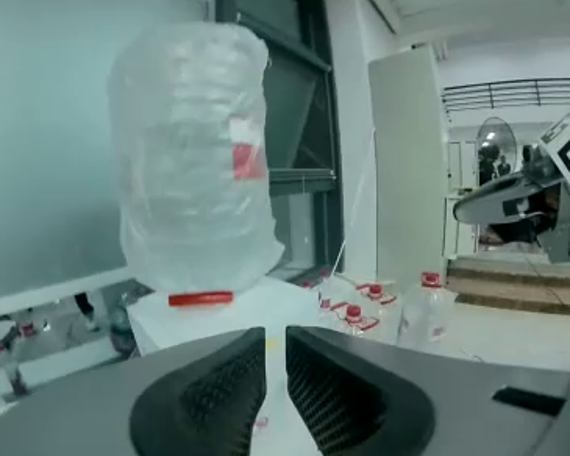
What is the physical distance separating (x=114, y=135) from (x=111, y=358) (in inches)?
38.13

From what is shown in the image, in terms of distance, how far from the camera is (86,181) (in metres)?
0.604

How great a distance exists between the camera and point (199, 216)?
325mm

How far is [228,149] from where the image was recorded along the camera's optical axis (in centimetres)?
32.8

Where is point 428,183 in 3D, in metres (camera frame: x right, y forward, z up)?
(0.865, 1.295, 0.259)

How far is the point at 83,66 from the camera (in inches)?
20.33

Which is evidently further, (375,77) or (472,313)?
(472,313)

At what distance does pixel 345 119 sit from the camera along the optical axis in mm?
1528

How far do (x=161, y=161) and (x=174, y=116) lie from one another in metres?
0.067

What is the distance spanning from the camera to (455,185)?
5.993 ft

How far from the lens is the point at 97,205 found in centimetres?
64.3

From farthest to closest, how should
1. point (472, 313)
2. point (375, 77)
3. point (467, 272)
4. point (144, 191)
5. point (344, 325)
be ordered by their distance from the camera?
point (467, 272)
point (472, 313)
point (375, 77)
point (344, 325)
point (144, 191)

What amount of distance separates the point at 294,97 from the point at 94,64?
3.927ft

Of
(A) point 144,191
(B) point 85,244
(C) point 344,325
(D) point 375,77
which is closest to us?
(A) point 144,191

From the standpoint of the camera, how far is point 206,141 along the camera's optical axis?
0.309m

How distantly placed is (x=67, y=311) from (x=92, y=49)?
0.966m

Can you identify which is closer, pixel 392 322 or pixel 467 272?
pixel 392 322

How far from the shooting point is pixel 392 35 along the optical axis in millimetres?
2011

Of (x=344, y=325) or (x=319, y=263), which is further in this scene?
(x=319, y=263)

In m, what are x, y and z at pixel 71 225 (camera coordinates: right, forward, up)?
(-0.675, 0.583, 0.000)

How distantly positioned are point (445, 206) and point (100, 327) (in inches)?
77.54

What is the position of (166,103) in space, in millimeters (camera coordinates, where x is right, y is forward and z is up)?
(-165, 282, 175)

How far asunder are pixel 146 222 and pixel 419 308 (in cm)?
139.6
